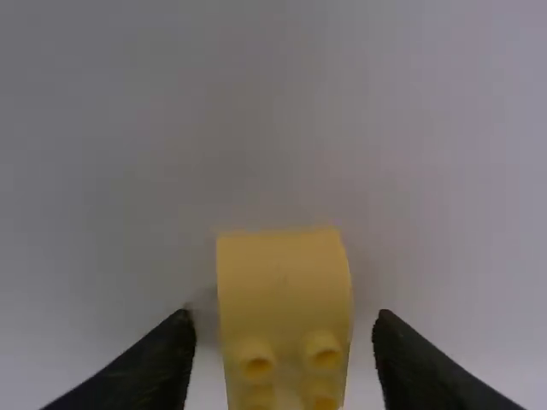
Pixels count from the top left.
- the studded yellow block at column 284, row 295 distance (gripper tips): 25 millimeters
